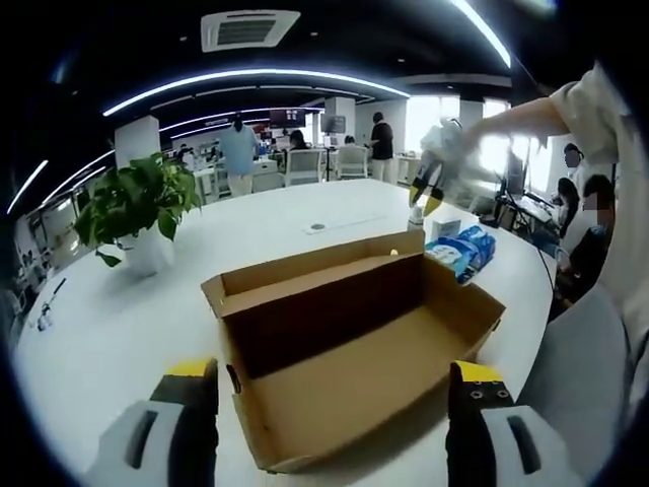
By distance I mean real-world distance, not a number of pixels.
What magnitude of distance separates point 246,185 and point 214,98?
11.895 ft

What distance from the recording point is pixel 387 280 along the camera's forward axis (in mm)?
289

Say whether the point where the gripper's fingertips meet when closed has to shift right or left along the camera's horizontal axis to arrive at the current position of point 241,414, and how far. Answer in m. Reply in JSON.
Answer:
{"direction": "left", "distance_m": 0.064}

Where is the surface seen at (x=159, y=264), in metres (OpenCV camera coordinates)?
(-0.443, -0.001, 0.410)

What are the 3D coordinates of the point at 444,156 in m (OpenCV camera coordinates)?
(0.201, -0.197, 0.317)

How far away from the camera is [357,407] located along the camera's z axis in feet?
0.640

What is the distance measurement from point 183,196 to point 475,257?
703 millimetres

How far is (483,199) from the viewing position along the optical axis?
6.004 feet

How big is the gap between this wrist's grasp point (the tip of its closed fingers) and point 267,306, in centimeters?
11.3

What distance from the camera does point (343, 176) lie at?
10.451 feet

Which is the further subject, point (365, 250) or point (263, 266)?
point (365, 250)

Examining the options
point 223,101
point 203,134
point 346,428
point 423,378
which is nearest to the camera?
point 346,428

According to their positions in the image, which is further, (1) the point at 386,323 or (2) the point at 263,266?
(2) the point at 263,266

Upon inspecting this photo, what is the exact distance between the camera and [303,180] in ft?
8.320

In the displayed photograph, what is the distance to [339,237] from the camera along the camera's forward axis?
0.547 metres

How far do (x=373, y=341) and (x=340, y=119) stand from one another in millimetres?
3919

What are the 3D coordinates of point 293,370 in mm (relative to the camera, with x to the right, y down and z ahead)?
(-50, 129, 235)

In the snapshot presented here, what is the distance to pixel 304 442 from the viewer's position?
15.7 centimetres

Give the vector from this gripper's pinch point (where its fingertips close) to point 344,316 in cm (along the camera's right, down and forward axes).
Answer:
(1.6, 1.7, 15.1)

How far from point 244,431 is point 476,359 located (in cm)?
29.4

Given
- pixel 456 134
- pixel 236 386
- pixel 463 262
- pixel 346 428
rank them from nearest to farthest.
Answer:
1. pixel 236 386
2. pixel 346 428
3. pixel 456 134
4. pixel 463 262

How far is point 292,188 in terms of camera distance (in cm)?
104.1

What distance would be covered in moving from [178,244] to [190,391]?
651 mm

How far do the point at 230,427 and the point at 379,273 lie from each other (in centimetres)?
26.6

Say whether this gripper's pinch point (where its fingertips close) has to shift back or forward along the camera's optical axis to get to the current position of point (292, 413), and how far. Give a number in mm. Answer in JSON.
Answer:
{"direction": "forward", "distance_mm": 63}

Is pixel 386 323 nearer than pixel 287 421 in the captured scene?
No

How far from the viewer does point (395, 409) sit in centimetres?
18.9
